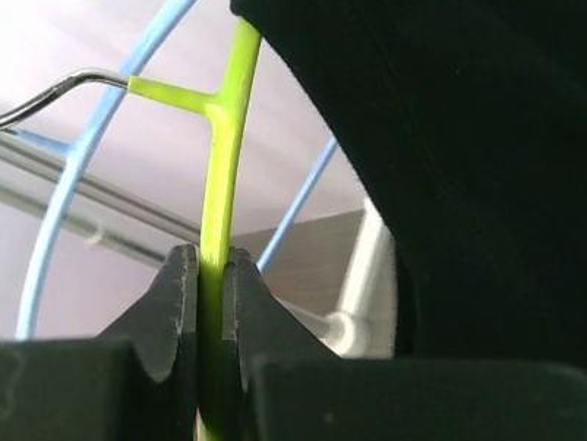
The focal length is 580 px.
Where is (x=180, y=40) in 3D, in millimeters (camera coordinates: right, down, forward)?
(-108, -173, 533)

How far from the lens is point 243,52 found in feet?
0.392

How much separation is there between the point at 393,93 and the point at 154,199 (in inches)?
32.48

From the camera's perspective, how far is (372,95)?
134 millimetres

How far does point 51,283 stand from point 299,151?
42.4 cm

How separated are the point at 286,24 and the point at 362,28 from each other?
0.058 feet

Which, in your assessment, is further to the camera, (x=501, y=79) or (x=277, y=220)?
(x=277, y=220)

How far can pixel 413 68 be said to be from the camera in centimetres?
13.7

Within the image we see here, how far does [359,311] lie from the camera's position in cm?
72.3

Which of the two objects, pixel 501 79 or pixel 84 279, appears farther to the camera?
pixel 84 279

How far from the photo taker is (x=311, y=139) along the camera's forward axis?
665 millimetres

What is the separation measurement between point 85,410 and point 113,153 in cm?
79.3

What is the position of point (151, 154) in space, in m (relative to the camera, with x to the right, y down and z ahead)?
(-0.195, -0.090, 0.770)

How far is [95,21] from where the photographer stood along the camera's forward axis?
0.524 meters

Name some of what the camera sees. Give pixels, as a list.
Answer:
- yellow-green hanger (232, 120)

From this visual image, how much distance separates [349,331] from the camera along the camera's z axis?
0.700 meters

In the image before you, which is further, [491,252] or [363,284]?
[363,284]

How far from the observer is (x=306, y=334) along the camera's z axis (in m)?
0.092
